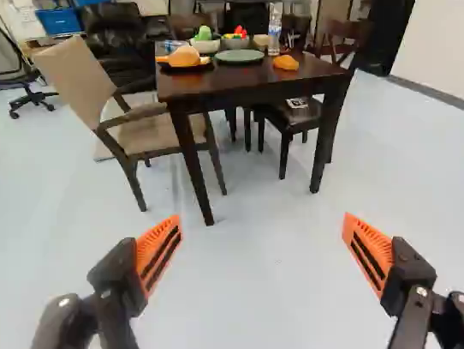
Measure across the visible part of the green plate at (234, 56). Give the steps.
Real size ≈ 24.7 cm
Edges: (215, 58), (264, 55)
Size in pixels = √((264 − 215)² + (58 − 55)²) = 49 px
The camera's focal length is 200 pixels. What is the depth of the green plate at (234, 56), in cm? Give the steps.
Distance from the camera = focal length × real size ÷ size in pixels = 200 × 24.7 ÷ 49 = 100.8 cm
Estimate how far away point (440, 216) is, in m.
1.18
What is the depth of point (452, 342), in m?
0.10
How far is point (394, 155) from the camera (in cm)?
163.7
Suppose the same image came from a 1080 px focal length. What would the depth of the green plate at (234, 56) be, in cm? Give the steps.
Distance from the camera = focal length × real size ÷ size in pixels = 1080 × 24.7 ÷ 49 = 544.4 cm
